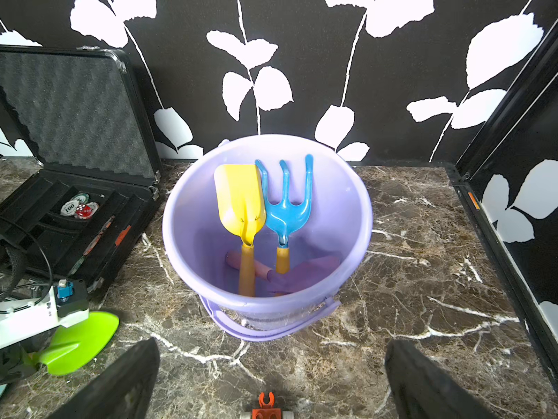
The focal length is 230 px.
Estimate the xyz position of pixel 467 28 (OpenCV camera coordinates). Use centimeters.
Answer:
(28.8, -25.9, 37.9)

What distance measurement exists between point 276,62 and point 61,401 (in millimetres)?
568

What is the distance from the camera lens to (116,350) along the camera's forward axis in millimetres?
319

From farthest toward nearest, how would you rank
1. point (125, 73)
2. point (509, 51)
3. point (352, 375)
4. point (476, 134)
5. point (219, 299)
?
point (476, 134)
point (509, 51)
point (125, 73)
point (352, 375)
point (219, 299)

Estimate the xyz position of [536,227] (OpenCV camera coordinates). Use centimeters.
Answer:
(43.1, 2.8, 41.1)

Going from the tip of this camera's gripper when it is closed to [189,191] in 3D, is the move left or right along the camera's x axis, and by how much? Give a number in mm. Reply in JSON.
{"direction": "left", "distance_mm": 99}

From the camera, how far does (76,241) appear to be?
0.400m

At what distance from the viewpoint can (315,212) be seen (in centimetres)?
34.3

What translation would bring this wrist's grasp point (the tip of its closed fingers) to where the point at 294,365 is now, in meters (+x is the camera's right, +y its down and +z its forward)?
(0.023, 0.142, 0.216)

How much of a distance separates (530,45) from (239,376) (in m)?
0.640

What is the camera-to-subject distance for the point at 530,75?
409 mm

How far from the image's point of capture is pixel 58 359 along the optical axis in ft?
0.964

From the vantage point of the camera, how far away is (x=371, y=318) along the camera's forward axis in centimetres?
34.5

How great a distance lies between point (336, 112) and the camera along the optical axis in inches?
19.26

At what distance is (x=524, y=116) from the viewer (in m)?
0.445

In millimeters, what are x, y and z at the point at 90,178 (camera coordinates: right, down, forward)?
(-387, -59, 463)

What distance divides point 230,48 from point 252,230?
0.310 meters

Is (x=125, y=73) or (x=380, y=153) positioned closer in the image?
(x=125, y=73)

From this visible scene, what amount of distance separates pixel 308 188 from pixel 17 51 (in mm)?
508

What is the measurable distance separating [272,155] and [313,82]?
0.212 metres

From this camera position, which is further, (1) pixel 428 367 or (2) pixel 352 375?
(2) pixel 352 375

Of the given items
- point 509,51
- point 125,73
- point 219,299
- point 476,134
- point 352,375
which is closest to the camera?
point 219,299

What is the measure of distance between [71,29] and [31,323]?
0.443 m

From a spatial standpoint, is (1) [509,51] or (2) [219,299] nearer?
(2) [219,299]

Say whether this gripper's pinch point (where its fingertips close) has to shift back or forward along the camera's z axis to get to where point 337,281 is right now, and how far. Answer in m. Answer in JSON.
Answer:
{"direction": "forward", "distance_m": 0.096}

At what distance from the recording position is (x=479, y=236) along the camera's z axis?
42.7 centimetres

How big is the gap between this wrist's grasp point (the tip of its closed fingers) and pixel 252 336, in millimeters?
152
